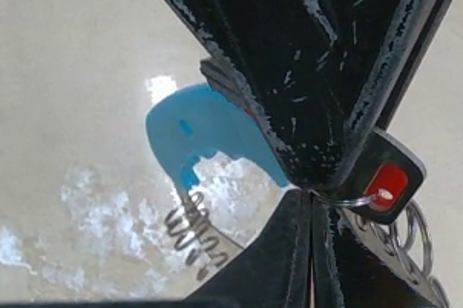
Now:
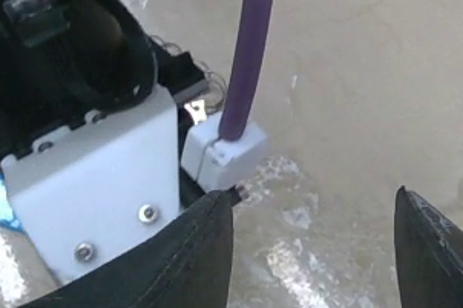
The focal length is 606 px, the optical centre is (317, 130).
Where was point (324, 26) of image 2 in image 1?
out of view
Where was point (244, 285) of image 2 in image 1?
out of view
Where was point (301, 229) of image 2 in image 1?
out of view
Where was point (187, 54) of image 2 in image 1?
moved
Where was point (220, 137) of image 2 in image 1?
moved
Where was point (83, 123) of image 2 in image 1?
out of view
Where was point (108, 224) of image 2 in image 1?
out of view
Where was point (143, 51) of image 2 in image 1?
moved
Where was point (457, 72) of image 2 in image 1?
out of view
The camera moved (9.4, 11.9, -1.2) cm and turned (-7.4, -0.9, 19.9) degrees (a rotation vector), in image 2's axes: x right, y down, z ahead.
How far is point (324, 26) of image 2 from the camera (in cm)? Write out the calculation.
Same point in image 1: out of view, so can't triangulate
Estimated depth ≈ 40.2 cm
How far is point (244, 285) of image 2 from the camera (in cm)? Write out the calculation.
Same point in image 1: out of view, so can't triangulate
Estimated depth ≈ 33.8 cm
